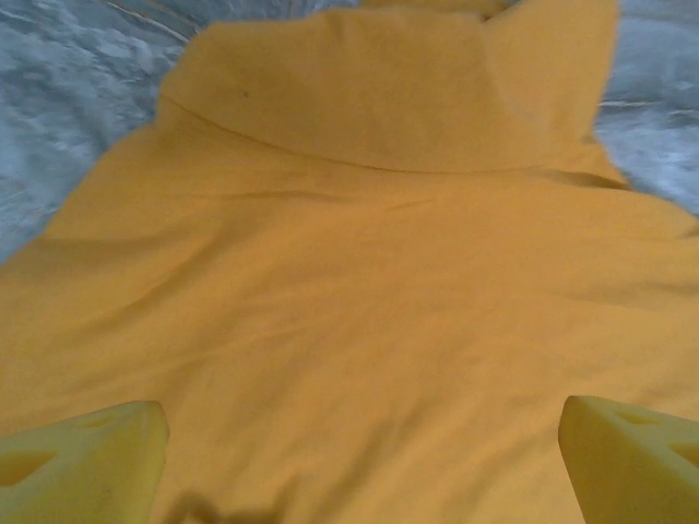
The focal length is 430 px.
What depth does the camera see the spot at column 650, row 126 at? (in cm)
Roughly 22.2 cm
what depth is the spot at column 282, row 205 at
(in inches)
Roughly 6.6 in
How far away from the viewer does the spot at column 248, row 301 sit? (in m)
Roughly 0.166 m
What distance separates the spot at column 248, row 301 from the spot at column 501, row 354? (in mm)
Roughly 118 mm
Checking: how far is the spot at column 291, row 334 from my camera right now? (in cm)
Roughly 17.1 cm
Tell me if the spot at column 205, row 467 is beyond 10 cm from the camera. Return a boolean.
True
